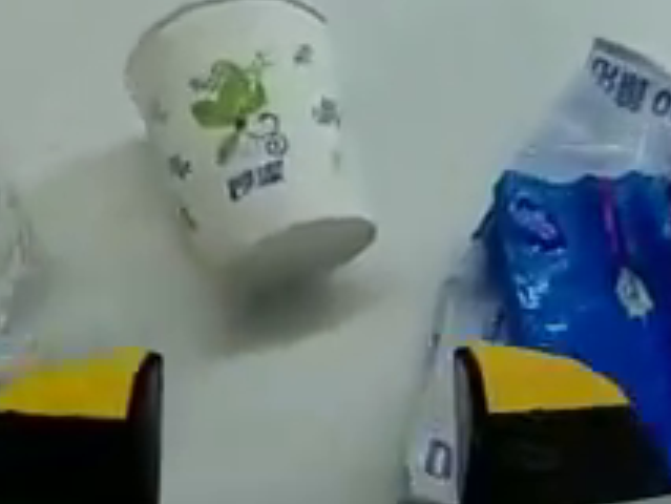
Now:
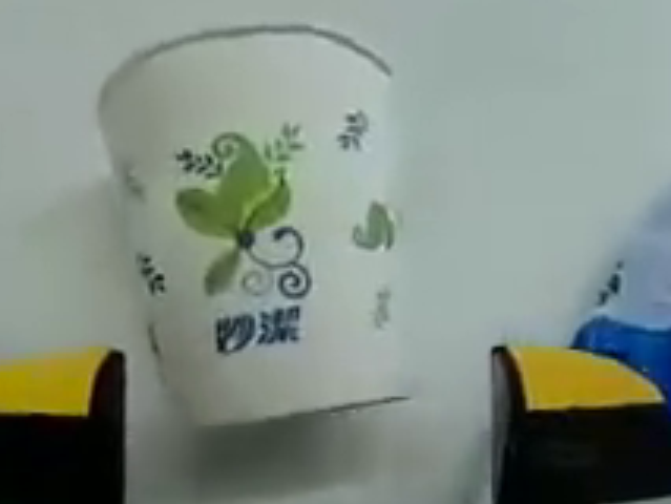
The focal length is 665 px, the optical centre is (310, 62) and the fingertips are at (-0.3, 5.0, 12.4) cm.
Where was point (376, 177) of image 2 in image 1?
[324, 83]
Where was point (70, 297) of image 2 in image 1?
[117, 221]
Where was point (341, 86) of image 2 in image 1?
[293, 29]
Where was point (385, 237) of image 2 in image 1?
[335, 118]
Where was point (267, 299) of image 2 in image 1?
[259, 158]
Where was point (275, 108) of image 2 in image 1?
[249, 43]
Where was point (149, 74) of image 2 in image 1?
[160, 39]
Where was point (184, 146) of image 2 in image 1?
[191, 76]
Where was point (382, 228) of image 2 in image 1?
[332, 113]
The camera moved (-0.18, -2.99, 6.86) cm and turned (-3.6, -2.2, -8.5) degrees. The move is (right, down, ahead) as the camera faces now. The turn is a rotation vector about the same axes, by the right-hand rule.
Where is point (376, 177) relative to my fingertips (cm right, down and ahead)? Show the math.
In image 1: (324, 83)
Lens distortion: small
With the camera's turn undone = (324, 83) rotated by (3.6, 2.2, 8.5) degrees = (349, 45)
Shift in y = 45 - 177 = -132 px
Pixels from centre = 45 - 62 = -17 px
Depth = (focal length * move down - pixels from centre * move ahead) / shift = (665 * (-2.99) - (-17) * 6.86) / (-132) = (-1988.35 - (-116.62)) / (-132) = -1871.73 / (-132) = 14.2 cm
Right of the camera = (x - centre x) * depth / focal length = (376 - 310) * 14.2 / 665 = 1.4 cm
Down from the camera = (y - centre y) * depth / focal length = (177 - 62) * 14.2 / 665 = 2.5 cm
Offset = (right, down, depth) - fingertips = (1.4, 2.5, 14.2) - (-0.3, 5.0, 12.4) = (1.7, -2.5, 1.8) cm
If I closed now, would that point be between the fingertips? no
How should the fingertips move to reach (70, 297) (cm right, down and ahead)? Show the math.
In image 1: (117, 221)
Lens distortion: too large to triangulate
Depth by eye ≈ 16.2 cm
Right of the camera ≈ -6.4 cm
Down from the camera ≈ 6.3 cm
Offset = (right, down, depth) - fingertips = (-6.4, 6.3, 16.2) - (-0.3, 5.0, 12.4) = (-6.1, 1.3, 3.8) cm
If I closed now, would that point be between the fingertips? no
